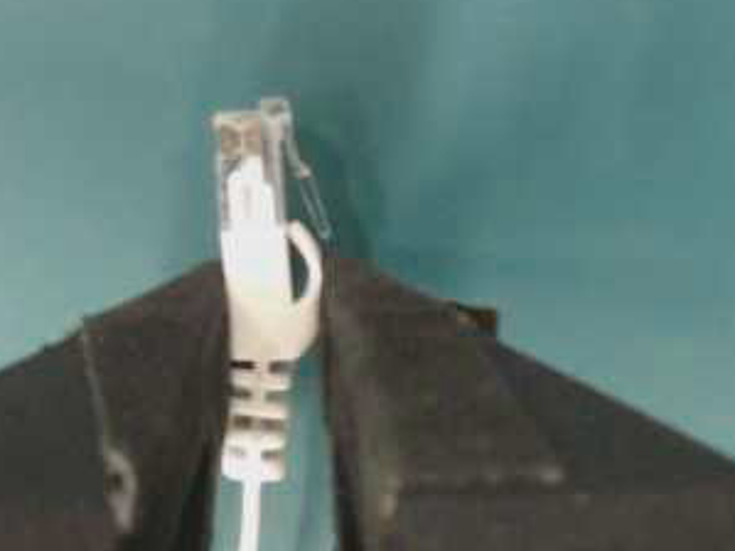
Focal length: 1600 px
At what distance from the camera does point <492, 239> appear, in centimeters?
It's roughly 17.4 cm from the lens.

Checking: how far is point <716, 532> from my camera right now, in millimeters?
Somewhere near 84 mm.

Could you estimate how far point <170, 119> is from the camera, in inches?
I'd estimate 6.8 in.

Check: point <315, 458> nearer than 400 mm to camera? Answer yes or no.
yes

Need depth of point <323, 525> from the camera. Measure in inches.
Its depth is about 7.0 in.

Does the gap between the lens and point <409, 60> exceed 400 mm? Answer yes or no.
no

